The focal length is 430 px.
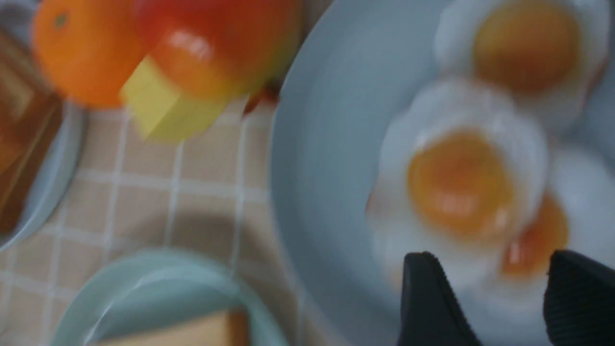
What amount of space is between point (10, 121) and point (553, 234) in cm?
31.1

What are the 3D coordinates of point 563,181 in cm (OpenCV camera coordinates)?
(9.9, 0.0, 17.6)

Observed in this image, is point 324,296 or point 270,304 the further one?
point 270,304

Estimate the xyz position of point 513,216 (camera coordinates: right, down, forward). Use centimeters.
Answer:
(7.8, 1.4, 17.3)

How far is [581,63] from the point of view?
7.05 inches

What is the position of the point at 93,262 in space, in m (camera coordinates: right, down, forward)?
(-0.150, 0.055, 0.294)

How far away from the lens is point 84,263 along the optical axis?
298mm

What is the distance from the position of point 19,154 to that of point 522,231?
29.8 cm

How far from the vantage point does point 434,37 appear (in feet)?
0.67

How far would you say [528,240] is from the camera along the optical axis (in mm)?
178

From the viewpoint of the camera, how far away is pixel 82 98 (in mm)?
256

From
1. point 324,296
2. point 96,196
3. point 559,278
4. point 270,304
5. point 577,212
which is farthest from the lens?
point 96,196

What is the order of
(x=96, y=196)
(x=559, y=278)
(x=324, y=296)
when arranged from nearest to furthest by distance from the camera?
(x=559, y=278)
(x=324, y=296)
(x=96, y=196)

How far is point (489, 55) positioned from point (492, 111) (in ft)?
0.10

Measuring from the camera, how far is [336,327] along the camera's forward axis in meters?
0.20

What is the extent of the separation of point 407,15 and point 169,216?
179 mm

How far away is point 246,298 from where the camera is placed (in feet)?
0.75

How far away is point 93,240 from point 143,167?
0.06m

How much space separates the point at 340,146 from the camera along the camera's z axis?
0.22 m

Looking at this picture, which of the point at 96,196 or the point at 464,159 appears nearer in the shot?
the point at 464,159

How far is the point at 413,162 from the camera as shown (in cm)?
18.9

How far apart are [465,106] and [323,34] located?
80 mm
